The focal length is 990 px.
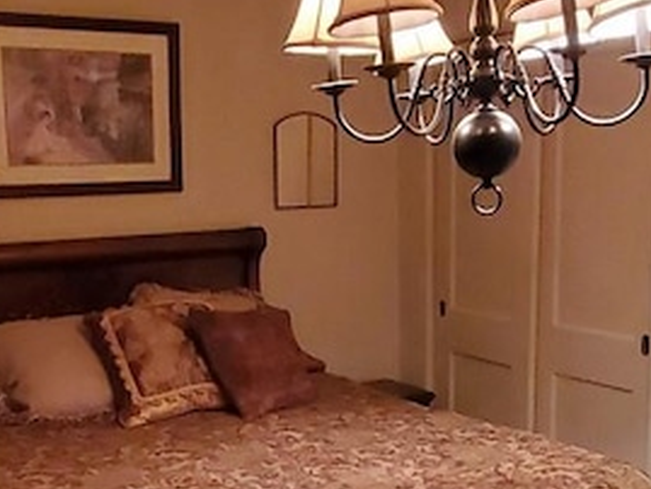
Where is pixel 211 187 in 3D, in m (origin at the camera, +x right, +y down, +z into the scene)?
(-0.45, -0.22, 3.92)

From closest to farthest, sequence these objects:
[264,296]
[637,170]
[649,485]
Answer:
1. [649,485]
2. [637,170]
3. [264,296]

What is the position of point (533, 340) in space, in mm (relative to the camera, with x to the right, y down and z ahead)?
(802, 373, 3791)

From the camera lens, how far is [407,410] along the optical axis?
3001 mm

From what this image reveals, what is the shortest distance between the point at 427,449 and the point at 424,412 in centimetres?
43

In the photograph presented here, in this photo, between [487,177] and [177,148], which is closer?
[487,177]

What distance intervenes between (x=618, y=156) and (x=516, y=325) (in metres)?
0.81

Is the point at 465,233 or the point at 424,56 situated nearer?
the point at 424,56

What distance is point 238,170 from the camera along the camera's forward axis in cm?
398

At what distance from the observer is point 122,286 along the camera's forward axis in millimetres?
3644

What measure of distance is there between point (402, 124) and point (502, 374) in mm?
2144

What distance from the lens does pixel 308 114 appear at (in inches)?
163

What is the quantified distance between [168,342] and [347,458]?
86 cm

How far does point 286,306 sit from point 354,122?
2.83 ft

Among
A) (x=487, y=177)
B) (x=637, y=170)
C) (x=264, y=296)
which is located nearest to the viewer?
(x=487, y=177)

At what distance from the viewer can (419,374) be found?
173 inches

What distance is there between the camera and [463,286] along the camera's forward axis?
13.6ft

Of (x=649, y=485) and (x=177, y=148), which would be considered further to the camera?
(x=177, y=148)

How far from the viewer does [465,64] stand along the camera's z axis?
6.27ft

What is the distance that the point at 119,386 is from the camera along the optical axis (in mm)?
2986

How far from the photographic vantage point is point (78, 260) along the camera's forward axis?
3.54m

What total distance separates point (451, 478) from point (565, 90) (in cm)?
96

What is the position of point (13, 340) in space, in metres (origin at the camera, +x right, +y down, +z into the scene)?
(-0.98, 0.30, 3.07)
